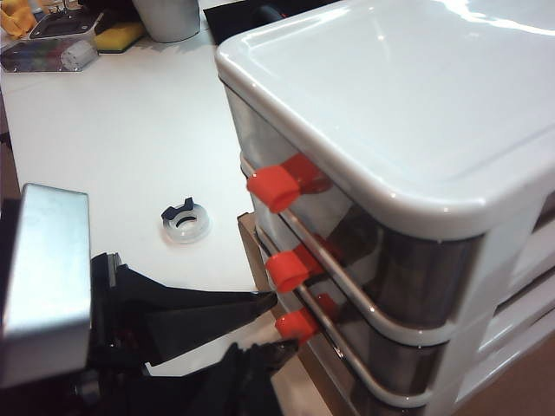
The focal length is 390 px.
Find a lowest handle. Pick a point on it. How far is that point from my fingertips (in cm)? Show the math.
Where the fingertips would meet: pixel (245, 360), depth ≈ 9.6 cm
Lowest handle: pixel (297, 326), depth ≈ 19.8 cm
Forward = object depth − fingertip depth = 19.8 − 9.6 = 10.2 cm
Right of the fingertips ≈ 1.6 cm
Down from the fingertips ≈ 2.3 cm
Straight-line distance = √(forward² + right² + down²) = √(10.2² + 1.6² + 2.3²) = 10.6 cm
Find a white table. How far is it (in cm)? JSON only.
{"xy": [104, 139], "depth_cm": 60.0}
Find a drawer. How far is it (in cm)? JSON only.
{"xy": [408, 120], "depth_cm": 10.5}
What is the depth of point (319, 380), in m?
0.284
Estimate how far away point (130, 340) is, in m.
0.203
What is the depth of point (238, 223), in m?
0.316
